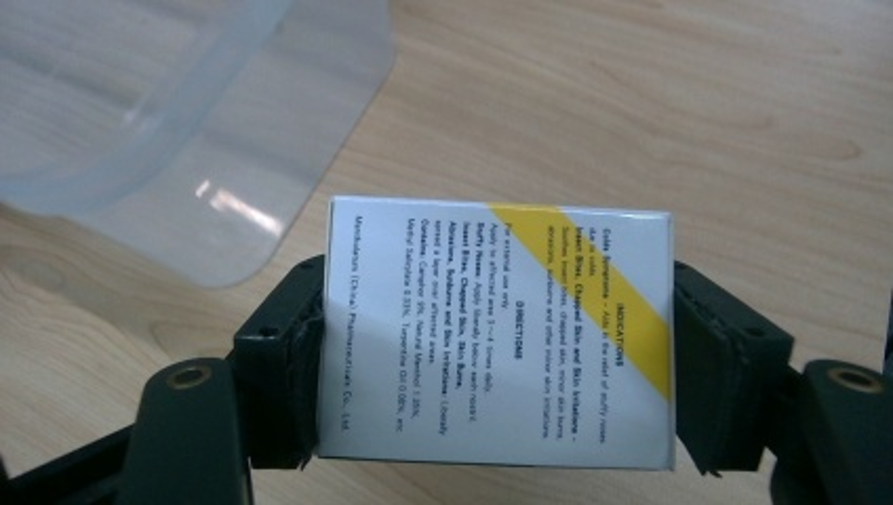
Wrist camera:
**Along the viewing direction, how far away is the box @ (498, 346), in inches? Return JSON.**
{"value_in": 3.0}

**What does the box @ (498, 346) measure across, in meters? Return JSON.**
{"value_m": 0.059}

